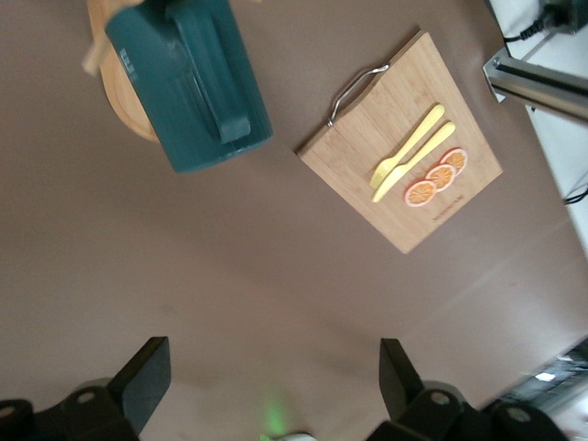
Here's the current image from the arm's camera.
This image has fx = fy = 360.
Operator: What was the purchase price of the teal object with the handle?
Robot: The purchase price cannot be determined from the photo.
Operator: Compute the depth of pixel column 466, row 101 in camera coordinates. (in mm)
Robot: about 567 mm
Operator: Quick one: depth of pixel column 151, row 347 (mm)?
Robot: about 139 mm
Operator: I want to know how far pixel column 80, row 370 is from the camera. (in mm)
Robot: about 658 mm
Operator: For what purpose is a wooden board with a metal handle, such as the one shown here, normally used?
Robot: It is normally used as a surface for cutting or serving food.
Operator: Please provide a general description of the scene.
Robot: A brownish surface is seen from above, with a wooden board carrying yellow utensils and orange citrus slices towards the upper right. A teal, handled object stands near a round wooden item at the upper left. Dark gripper parts are visible along the lower edge, and a metal bar and black cables appear at the right.
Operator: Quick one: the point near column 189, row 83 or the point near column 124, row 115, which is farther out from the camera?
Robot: the point near column 124, row 115
